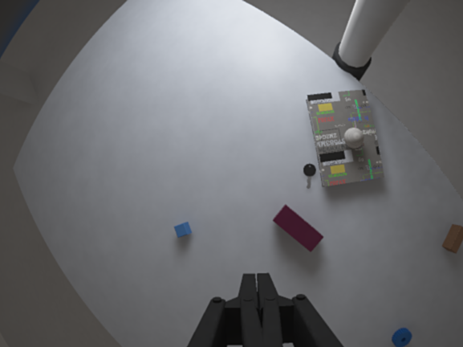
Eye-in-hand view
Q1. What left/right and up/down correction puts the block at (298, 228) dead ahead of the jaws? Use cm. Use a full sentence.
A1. Depth aside, aligning with the block at (298, 228) needs a move of 8.7cm right and 0.3cm up.

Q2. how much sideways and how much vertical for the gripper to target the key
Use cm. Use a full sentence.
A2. Before approaching the key, the arm must first move 11.9cm right and 11.1cm up.

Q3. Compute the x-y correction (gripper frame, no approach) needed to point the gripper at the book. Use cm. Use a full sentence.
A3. Along its own axes, the gripper should go toward the book by 16.1cm right and 16.8cm up.

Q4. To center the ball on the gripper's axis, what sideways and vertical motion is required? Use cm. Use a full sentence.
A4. The alignment correction needed for the ball in the gripper's own frame is 19.0cm right and 17.2cm up.

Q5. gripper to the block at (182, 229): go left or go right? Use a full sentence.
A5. Compared with the jaws, the block at (182, 229) is off to the left.

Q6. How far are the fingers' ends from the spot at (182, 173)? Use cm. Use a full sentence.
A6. The spot at (182, 173) is located 40.9cm from the end effector's fingertips.

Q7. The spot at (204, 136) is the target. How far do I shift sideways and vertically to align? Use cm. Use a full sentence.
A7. The horizontal and vertical correction to target the spot at (204, 136) is 10.4cm left and 19.4cm up.

